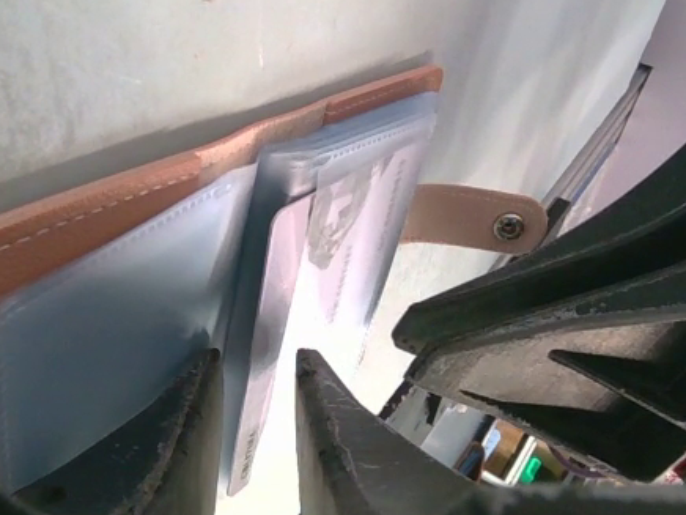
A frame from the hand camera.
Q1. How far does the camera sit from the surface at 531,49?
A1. 275 millimetres

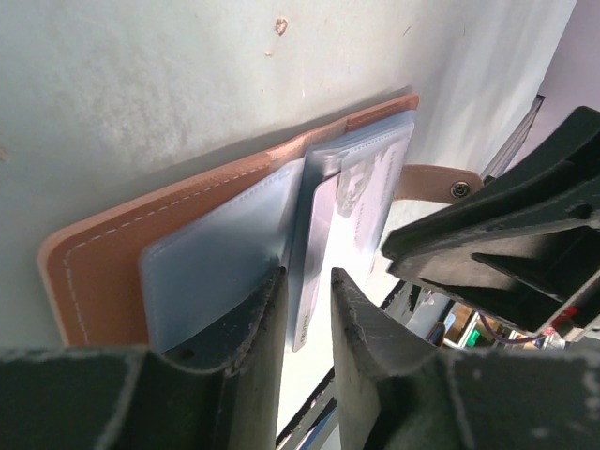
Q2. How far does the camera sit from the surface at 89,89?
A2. 68 millimetres

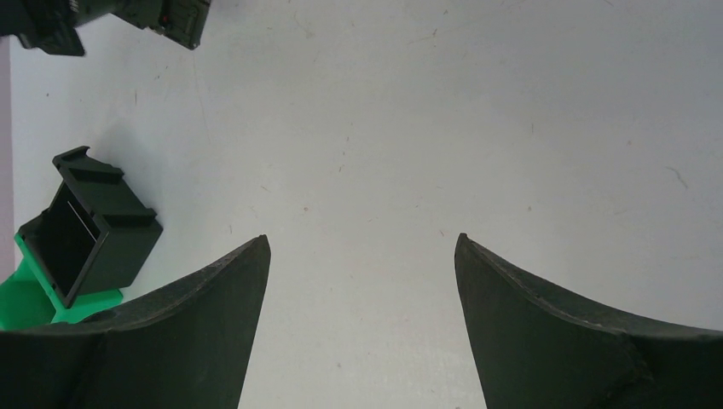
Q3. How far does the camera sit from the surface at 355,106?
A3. 372 millimetres

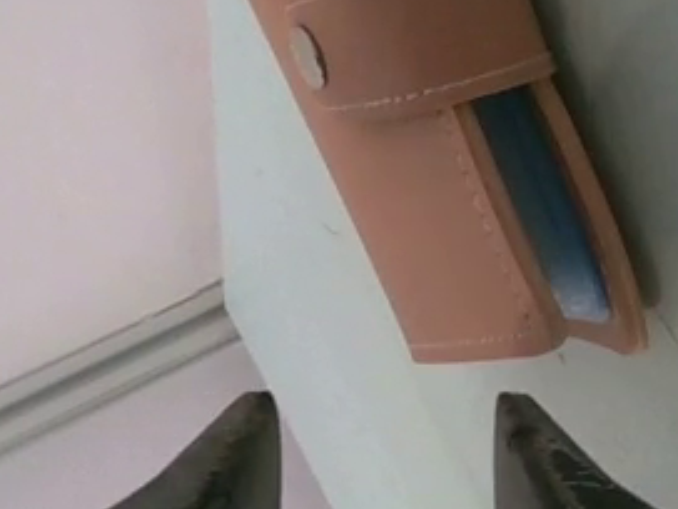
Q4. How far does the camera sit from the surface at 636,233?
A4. 143 millimetres

